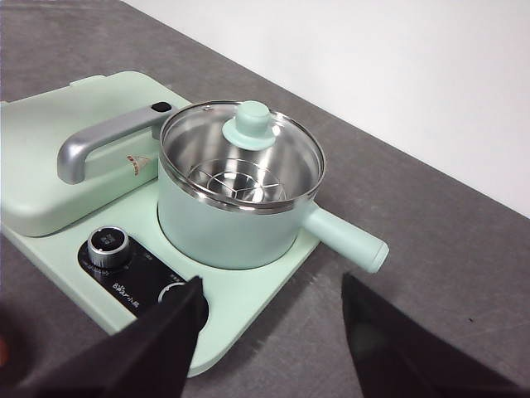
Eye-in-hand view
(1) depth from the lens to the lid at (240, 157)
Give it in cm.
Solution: Roughly 41.3 cm
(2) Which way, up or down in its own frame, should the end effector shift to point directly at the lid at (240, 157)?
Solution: Down
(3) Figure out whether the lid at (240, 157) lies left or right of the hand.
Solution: Left
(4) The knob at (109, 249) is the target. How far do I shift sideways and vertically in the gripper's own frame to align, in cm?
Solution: 14.0 cm to the left; 8.6 cm down
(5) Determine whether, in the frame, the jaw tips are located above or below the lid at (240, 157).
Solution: Below
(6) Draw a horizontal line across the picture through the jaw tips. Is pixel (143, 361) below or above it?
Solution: Below
